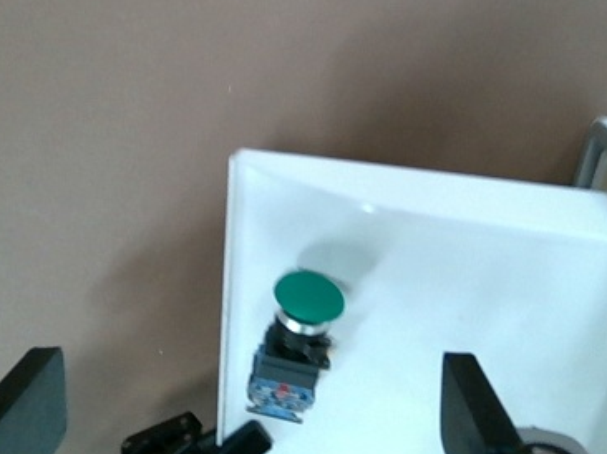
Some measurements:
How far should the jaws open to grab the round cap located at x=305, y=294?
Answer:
0.03 m
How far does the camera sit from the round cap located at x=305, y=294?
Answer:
0.31 m
